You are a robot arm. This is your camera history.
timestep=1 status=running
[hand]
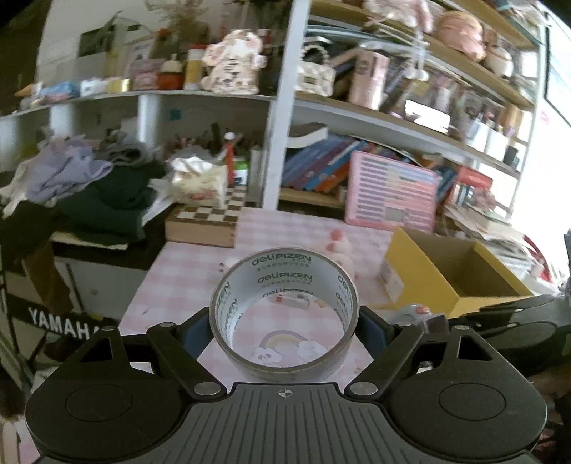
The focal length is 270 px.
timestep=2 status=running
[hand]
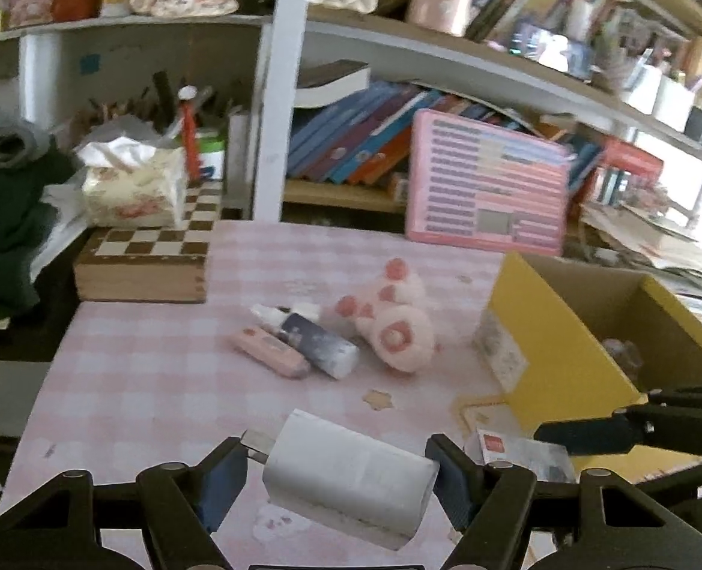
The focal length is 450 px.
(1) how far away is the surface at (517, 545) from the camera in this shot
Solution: Approximately 6.5 centimeters
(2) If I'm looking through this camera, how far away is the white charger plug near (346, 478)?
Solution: Approximately 11.8 centimeters
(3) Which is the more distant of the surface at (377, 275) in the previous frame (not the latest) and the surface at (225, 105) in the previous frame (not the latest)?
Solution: The surface at (225, 105) in the previous frame (not the latest)
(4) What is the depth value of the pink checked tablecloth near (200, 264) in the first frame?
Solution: Approximately 46.6 centimeters
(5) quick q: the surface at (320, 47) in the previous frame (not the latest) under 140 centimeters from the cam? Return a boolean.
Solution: True
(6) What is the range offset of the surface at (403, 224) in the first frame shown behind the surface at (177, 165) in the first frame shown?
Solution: Approximately 24.4 centimeters
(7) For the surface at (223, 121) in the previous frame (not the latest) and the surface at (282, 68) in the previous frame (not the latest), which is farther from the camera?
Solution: The surface at (223, 121) in the previous frame (not the latest)
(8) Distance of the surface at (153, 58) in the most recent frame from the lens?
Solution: Approximately 75.7 centimeters
